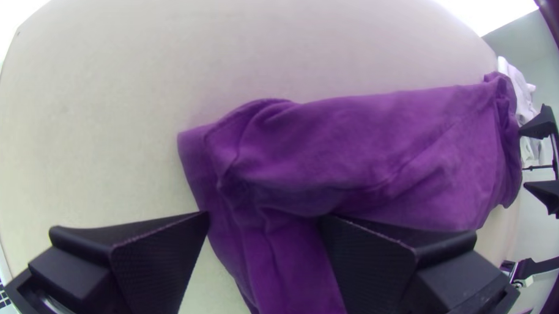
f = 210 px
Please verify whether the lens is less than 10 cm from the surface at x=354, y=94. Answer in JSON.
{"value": false}
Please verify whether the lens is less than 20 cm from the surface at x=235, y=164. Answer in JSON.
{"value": true}
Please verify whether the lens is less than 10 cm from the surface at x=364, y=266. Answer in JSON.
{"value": true}
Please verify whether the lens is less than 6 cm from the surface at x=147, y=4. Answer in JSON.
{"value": false}
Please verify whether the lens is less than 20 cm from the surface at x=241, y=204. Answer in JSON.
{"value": true}
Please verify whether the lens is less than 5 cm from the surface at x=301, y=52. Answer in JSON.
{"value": false}
